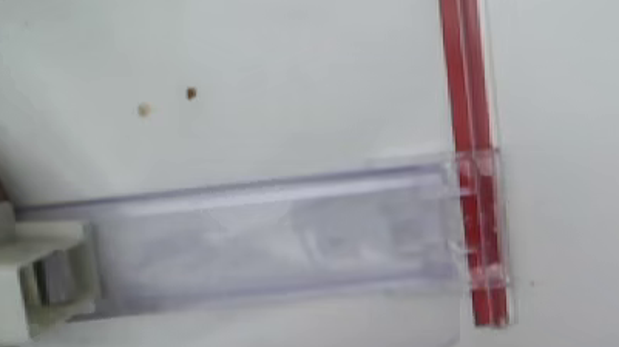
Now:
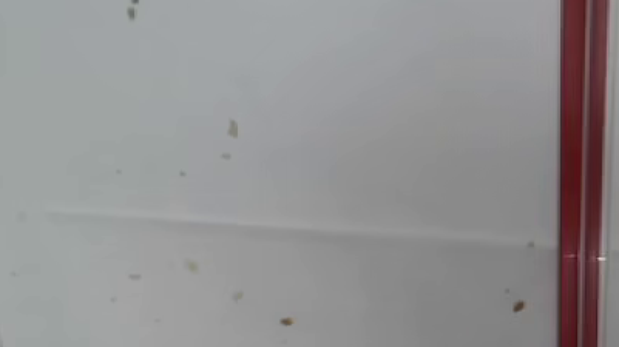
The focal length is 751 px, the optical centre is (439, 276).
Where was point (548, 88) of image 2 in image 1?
out of view
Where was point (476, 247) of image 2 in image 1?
out of view
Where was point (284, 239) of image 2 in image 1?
out of view
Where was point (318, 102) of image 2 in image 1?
out of view
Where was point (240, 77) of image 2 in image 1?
out of view
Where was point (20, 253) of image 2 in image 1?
out of view
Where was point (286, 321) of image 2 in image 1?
out of view
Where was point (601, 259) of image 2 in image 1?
out of view
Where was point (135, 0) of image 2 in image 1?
out of view
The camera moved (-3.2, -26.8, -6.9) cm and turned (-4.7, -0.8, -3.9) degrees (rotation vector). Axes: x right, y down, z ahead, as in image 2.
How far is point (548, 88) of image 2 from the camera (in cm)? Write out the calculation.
Match in image 1: out of view, so can't triangulate
Estimated depth ~ 17.7 cm
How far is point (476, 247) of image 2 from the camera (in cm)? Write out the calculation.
Match in image 1: out of view, so can't triangulate
Estimated depth ~ 19.1 cm
